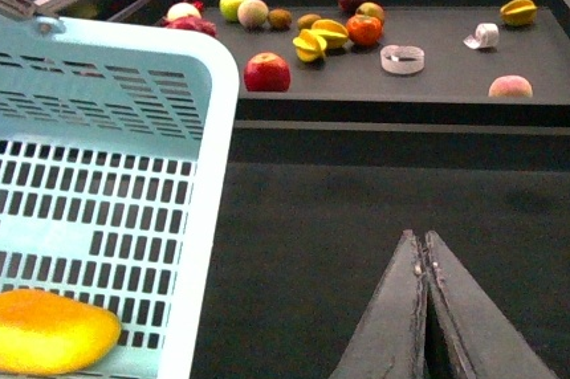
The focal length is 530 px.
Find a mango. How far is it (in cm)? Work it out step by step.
Position in the image: (33, 331)
Edges: (30, 373), (38, 289)
Span in the image = √((38 − 30)² + (373 − 289)²) = 84 px
Actual span ≈ 6.6 cm
Distance = focal length × actual span ÷ span in the image = 530 × 6.6 ÷ 84 = 41.6 cm
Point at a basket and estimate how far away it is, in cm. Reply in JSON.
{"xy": [137, 49], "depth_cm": 34.2}
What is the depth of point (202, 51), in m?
0.342
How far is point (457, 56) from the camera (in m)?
1.203
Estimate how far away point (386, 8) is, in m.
1.493
